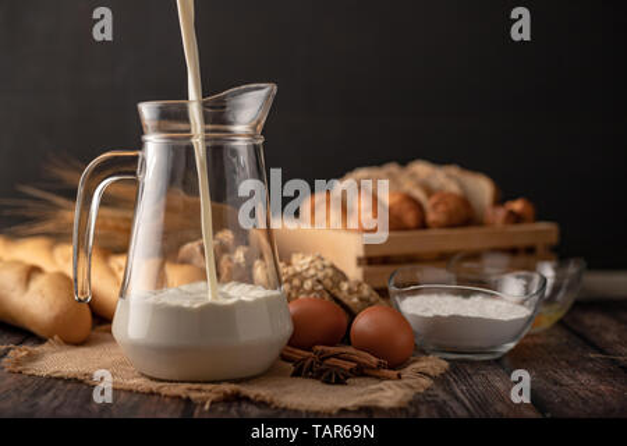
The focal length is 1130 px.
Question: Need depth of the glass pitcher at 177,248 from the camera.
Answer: 83.2cm

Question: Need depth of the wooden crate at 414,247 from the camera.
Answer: 114.0cm

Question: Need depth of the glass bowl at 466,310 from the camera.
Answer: 92.7cm

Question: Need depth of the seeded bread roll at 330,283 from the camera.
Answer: 99.5cm

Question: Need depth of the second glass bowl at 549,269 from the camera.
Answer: 111.2cm

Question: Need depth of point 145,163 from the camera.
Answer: 85.2cm

